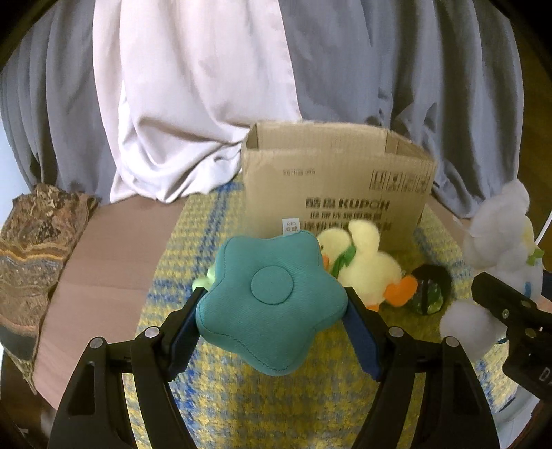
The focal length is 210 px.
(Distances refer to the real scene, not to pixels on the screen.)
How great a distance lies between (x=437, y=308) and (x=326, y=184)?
20.0cm

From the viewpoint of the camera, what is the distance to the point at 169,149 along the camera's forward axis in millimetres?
407

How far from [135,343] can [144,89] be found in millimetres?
418

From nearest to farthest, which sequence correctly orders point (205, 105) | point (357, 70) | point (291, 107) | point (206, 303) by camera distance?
point (206, 303), point (357, 70), point (205, 105), point (291, 107)

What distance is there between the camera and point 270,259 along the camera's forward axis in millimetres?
111

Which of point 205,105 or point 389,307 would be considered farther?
point 205,105

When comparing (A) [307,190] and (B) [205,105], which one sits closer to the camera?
(A) [307,190]

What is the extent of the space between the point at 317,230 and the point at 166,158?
36.4 cm

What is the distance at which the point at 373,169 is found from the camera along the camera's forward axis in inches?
7.93

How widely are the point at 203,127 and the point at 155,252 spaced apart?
11.19 inches

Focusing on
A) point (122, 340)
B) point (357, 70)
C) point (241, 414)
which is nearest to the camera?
point (241, 414)

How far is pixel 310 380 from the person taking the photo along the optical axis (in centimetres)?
17.6

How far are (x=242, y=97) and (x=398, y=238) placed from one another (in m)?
0.416

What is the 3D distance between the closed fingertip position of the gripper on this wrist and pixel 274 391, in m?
0.129

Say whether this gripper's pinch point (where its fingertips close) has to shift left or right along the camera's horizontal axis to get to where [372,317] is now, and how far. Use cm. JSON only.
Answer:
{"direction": "right", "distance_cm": 4.4}

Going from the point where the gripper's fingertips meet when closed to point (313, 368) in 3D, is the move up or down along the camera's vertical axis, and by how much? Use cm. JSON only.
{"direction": "down", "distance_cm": 10.5}

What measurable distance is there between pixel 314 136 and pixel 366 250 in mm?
214

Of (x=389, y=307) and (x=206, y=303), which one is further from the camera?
(x=389, y=307)

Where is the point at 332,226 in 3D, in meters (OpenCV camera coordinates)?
(0.075, -0.008, 0.260)

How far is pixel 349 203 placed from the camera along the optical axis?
0.769 ft

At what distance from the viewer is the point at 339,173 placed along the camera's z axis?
209mm

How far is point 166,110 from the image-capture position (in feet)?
1.052

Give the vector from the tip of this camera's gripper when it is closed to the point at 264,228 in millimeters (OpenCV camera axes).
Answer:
(-11, -41, 140)

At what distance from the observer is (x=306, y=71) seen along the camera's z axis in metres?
0.375

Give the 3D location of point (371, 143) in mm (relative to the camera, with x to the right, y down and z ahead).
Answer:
(172, -156, 316)

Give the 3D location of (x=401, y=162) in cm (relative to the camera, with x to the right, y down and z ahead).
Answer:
(14.0, -7.7, 19.0)

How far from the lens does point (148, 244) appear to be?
13.58 inches
